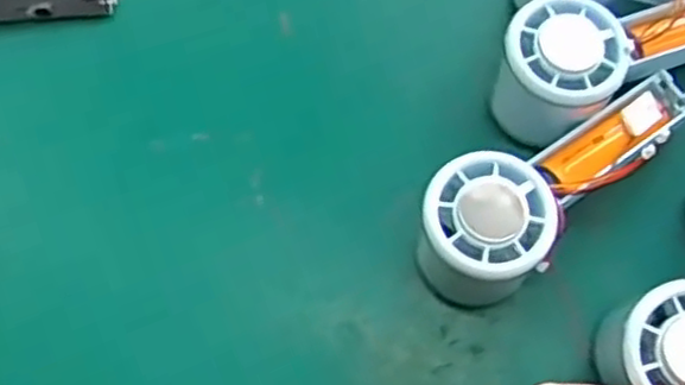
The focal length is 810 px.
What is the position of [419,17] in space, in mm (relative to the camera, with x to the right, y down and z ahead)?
(42, -96, 444)

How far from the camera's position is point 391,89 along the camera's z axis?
1.462ft

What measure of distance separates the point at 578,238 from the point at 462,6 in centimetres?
14.1

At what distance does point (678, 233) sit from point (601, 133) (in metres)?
0.07

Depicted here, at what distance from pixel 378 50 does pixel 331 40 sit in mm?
26

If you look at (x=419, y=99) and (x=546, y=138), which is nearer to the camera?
(x=546, y=138)

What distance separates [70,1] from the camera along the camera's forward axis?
462 mm

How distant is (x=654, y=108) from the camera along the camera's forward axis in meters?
0.39

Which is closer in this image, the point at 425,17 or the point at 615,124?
the point at 615,124

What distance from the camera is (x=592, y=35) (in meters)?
0.37

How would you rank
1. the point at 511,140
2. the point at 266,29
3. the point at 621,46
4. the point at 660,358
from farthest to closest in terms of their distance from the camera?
the point at 266,29
the point at 511,140
the point at 621,46
the point at 660,358

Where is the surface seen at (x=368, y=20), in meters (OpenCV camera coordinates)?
(0.015, -0.095, 0.451)

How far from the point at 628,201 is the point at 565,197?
4.2 centimetres

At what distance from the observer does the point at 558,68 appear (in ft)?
1.20

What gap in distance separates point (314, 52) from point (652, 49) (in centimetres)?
18.0

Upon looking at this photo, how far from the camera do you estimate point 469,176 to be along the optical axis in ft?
1.17

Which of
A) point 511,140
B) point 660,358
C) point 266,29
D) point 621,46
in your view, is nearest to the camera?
point 660,358

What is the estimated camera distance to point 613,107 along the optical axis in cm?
38.5

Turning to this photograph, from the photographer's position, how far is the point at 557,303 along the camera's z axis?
395mm

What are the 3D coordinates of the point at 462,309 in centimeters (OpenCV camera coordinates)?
(5.9, 5.7, 39.8)

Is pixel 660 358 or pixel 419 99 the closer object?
pixel 660 358

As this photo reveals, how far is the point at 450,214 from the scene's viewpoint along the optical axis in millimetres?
350

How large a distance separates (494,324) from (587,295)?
0.05m
